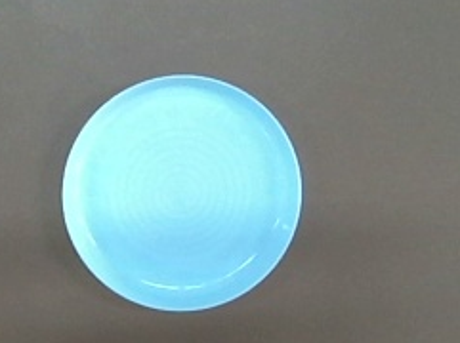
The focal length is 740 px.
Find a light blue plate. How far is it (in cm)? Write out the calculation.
Position in the image: (184, 168)
Endpoints: (63, 192), (300, 192)
Span in the image = 300 - 63 = 237 px
True span ≈ 18.4 cm
Depth = focal length × true span / span in the image = 740 × 18.4 / 237 = 57.5 cm
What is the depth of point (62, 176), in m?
0.590
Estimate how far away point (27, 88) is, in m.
0.577
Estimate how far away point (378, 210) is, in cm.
59.4
